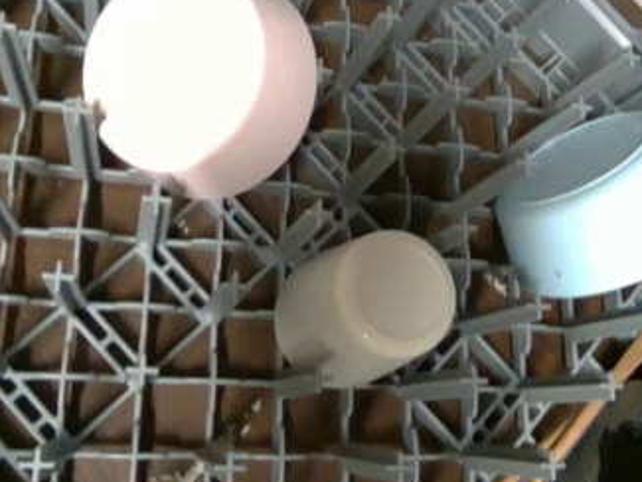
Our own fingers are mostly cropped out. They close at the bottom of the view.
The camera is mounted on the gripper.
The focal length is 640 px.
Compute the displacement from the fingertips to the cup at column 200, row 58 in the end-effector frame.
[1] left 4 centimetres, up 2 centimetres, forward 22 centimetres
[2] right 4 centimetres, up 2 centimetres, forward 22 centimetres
1
